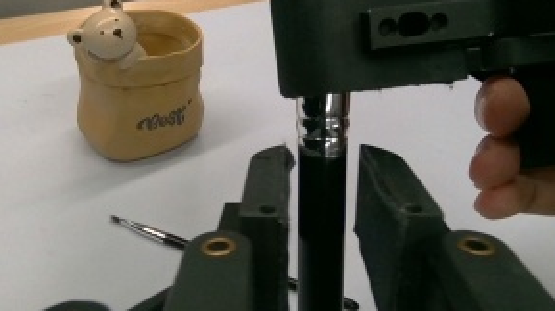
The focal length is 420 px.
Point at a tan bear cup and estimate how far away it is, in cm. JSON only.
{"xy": [141, 106], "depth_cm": 25.6}
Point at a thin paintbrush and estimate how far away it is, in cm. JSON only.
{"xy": [152, 233], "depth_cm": 24.2}
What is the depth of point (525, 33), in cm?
7.7
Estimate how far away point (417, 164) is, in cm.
32.8
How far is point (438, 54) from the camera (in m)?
0.089
